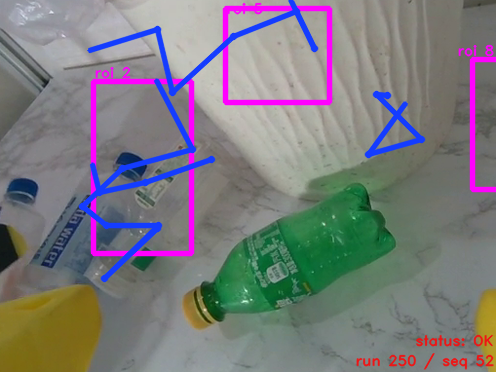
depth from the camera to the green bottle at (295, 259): 257 mm
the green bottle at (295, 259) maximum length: 142 mm
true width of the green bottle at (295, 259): 57 mm
